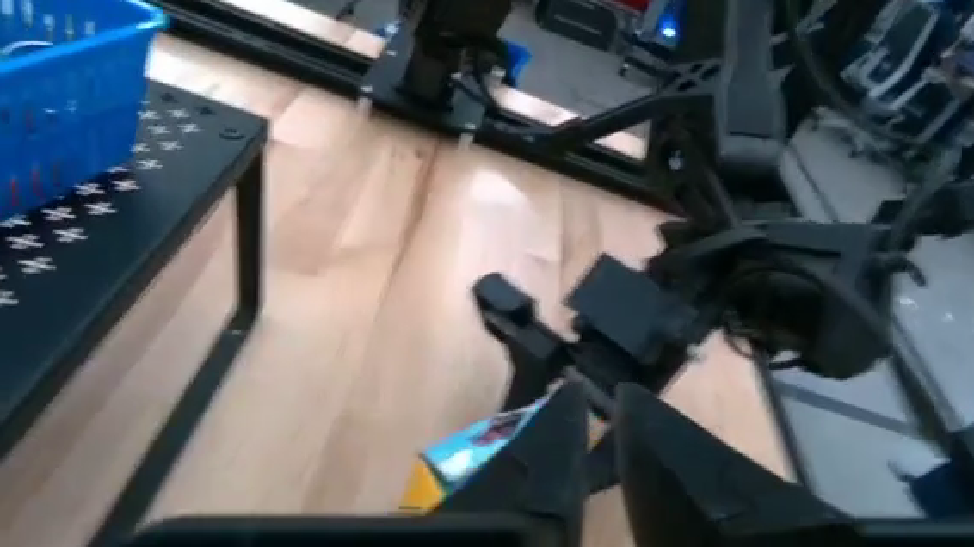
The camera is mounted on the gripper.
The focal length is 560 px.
Q: Distance from the jaw tips to the blue bin at (95,42) along the approach axis? In cm, please. Round it. Format: JSON
A: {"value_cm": 8}
Q: My fingers vs the blue bin at (95,42): how far apart, left to right? In cm, please. Round it. Format: JSON Count left as positive.
A: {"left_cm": 15}
Q: What up/down adjustment of the end effector, in its own frame, centers it on the blue bin at (95,42)? In cm, please. Round it. Format: JSON Use signs: + is up.
A: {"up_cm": 8}
